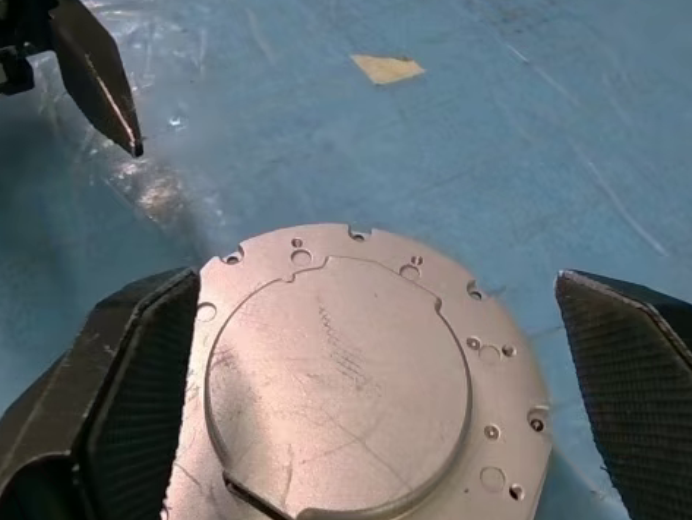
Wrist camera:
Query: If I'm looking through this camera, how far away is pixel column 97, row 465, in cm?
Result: 6.0 cm
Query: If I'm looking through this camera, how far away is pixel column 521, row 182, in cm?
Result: 22.0 cm
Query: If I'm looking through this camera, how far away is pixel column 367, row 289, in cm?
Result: 13.3 cm
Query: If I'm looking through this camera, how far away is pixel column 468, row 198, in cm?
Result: 21.5 cm
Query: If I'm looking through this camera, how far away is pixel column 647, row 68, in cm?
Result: 26.1 cm
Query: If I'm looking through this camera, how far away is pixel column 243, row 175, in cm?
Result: 22.4 cm
